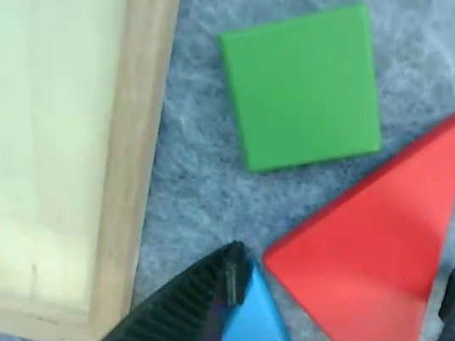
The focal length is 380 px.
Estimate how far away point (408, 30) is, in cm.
9.5
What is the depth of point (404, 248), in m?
0.104
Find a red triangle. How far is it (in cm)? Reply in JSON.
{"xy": [376, 250], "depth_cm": 10.4}
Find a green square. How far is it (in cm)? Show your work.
Position in the image: (300, 85)
Opposite edges: (291, 17), (321, 161)
Span in the image = √((321 − 291)² + (161 − 17)²) = 147 px
Real span ≈ 3.5 cm
Distance = focal length × real span / span in the image = 380 × 3.5 / 147 = 9.0 cm
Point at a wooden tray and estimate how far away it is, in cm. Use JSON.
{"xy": [148, 123], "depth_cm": 9.6}
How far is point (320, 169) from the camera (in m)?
0.108
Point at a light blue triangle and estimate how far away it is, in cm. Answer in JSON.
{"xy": [254, 334], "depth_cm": 11.4}
